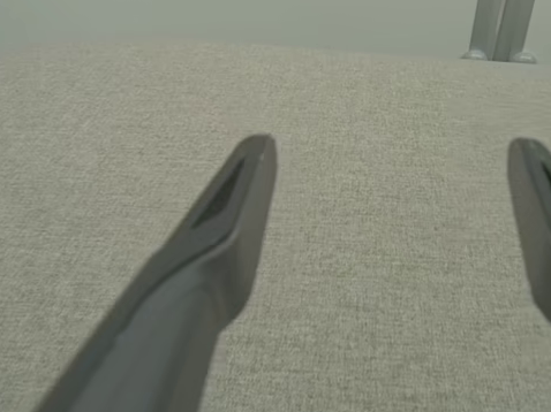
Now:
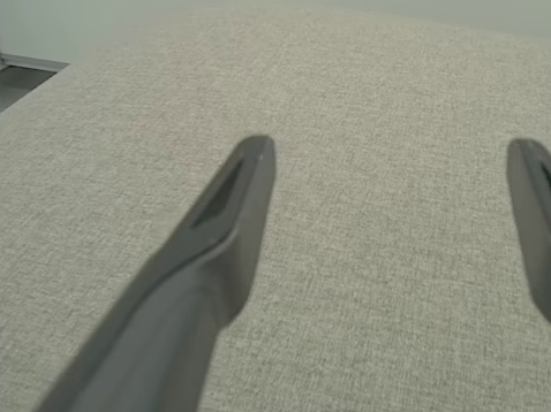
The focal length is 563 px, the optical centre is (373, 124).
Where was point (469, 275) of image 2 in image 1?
[301, 366]
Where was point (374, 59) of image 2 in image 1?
[209, 99]
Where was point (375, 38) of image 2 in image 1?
[214, 73]
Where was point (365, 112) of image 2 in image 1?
[192, 167]
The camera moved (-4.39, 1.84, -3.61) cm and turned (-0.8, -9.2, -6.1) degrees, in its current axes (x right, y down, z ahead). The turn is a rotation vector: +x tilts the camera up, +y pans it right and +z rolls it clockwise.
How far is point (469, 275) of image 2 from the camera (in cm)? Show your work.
In image 1: (301, 366)
Lens distortion: small
Without the rotation = (301, 366) rotated by (0.8, 9.2, 6.1) degrees = (367, 350)
Shift in x = 367 - 469 = -102 px
Pixels from centre = 367 - 373 = -6 px
Depth = (focal length * move right - pixels from centre * move ahead) / shift = (563 * (-4.39) - (-6) * (-3.61)) / (-102) = (-2471.57 - 21.66) / (-102) = -2493.23 / (-102) = 24.4 cm
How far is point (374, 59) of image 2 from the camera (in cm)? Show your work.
In image 1: (209, 99)
Lens distortion: small
Without the rotation = (209, 99) rotated by (0.8, 9.2, 6.1) degrees = (307, 80)
Shift in x = 307 - 374 = -67 px
Pixels from centre = 307 - 373 = -66 px
Depth = (focal length * move right - pixels from centre * move ahead) / shift = (563 * (-4.39) - (-66) * (-3.61)) / (-67) = (-2471.57 - 238.26) / (-67) = -2709.83 / (-67) = 40.4 cm
